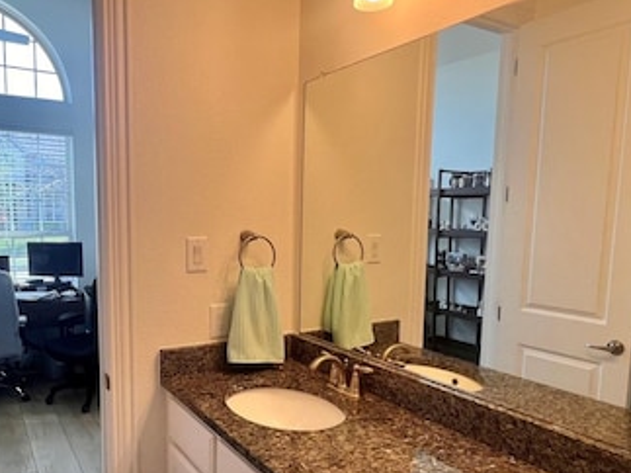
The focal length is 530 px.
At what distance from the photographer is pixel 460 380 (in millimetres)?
1478

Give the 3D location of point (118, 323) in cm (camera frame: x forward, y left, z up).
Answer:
(157, 63, -28)

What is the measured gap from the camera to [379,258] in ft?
5.93

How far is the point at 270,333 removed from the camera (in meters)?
1.77

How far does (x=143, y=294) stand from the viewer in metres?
1.61

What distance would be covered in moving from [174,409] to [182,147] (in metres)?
0.84

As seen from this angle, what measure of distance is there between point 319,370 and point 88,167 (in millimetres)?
3642

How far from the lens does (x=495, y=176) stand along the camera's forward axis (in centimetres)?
143

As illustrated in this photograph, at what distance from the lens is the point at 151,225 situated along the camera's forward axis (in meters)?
1.61

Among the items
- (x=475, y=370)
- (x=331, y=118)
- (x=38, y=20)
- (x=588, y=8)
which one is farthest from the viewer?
(x=38, y=20)

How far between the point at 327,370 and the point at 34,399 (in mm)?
2880

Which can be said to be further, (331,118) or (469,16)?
(331,118)

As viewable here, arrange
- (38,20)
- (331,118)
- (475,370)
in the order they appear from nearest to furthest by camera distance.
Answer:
(475,370), (331,118), (38,20)

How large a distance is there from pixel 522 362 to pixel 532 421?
7.1 inches

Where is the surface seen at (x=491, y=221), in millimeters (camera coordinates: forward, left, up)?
(1443, -437, 29)

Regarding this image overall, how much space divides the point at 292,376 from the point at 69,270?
3.24m

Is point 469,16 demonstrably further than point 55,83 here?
No

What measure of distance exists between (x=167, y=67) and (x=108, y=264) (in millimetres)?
639

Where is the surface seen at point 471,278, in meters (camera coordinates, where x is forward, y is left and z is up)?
(1.51, -0.41, -0.12)

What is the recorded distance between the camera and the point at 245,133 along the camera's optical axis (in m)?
1.81

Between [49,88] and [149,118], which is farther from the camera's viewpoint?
[49,88]

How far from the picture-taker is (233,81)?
1.78 metres

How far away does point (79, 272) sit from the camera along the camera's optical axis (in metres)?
4.31
